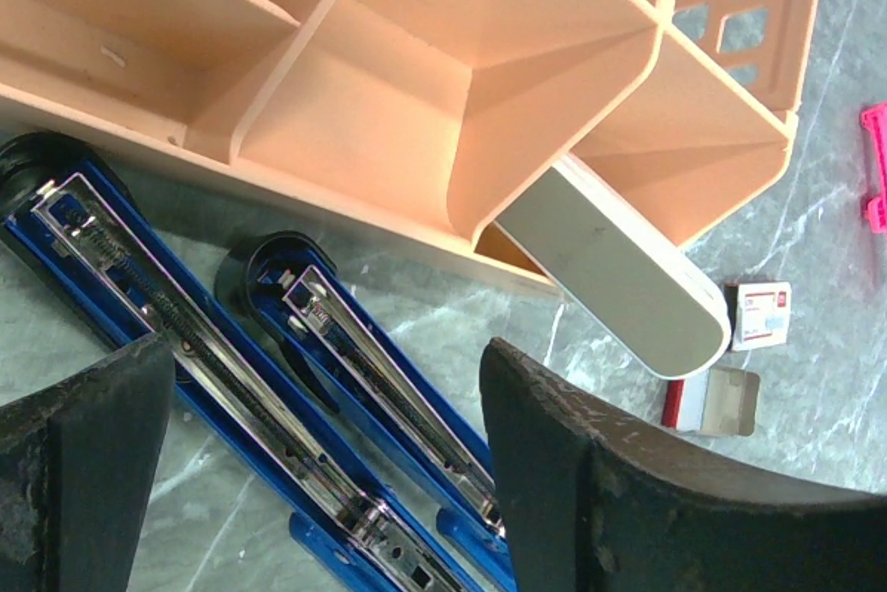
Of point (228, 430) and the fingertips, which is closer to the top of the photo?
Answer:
the fingertips
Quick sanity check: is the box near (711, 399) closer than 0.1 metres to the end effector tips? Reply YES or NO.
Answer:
NO
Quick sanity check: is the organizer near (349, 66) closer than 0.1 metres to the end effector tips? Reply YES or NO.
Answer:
YES
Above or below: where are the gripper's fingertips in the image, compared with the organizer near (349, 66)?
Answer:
below
